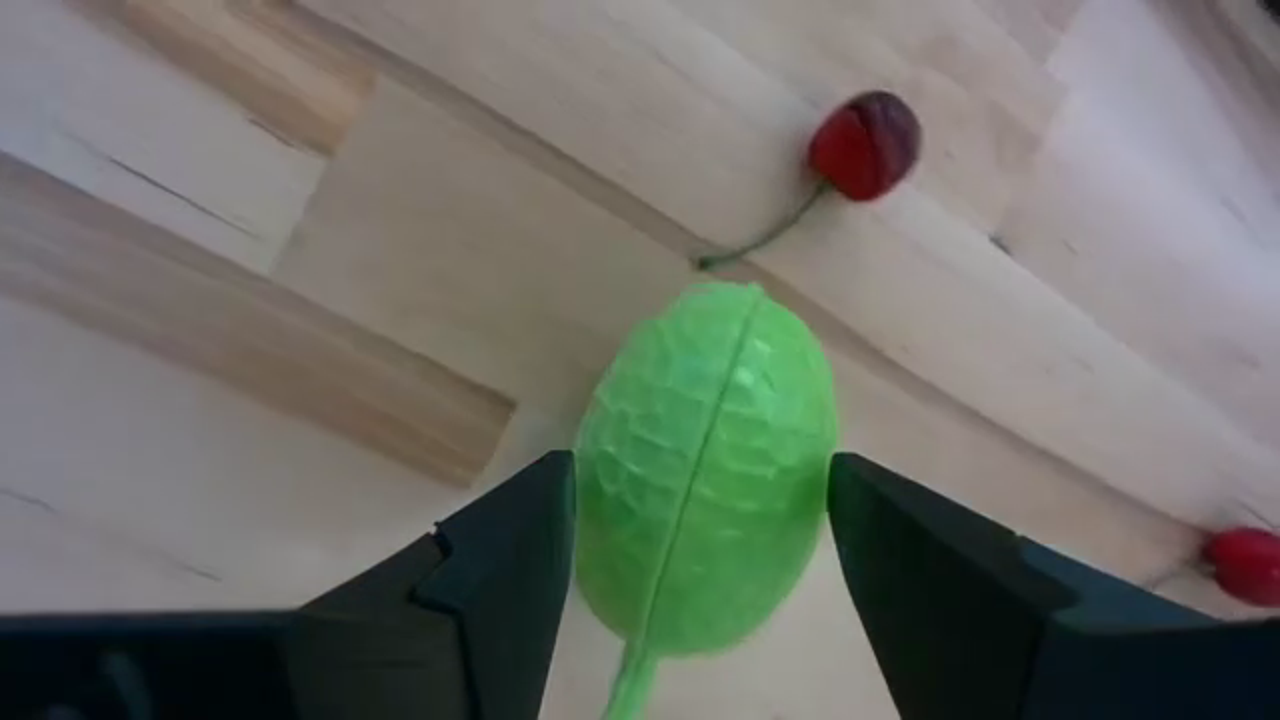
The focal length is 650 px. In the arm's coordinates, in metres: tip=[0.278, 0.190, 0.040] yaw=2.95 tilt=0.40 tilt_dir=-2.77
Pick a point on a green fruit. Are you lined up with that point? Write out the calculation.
Green fruit: pixel (705, 497)
Going straight down, the gripper lands at: (705, 478)
Error right in the image ≈ -0.003 m
Error up in the image ≈ -0.002 m
Image right, in the arm's axes = (cos(yaw), sin(yaw)) = (cos(2.95), sin(2.95)) = (-0.982, 0.190)
Image up, in the arm's axes = (-sin(yaw), cos(yaw)) = (-0.190, -0.982)
Move = error right × image right + error up × image up = -0.003 × (-0.982, 0.190) + (-0.002) × (-0.190, -0.982) = (0.003, 0.001) m
New position = tip + move = (0.278, 0.190) + (0.003, 0.001) = (0.281, 0.191) m
Length of the move = √(0.003² + 0.001²) = 0.003 m
Lined up (within 0.02 m)? 0.003 < 0.02, so yes
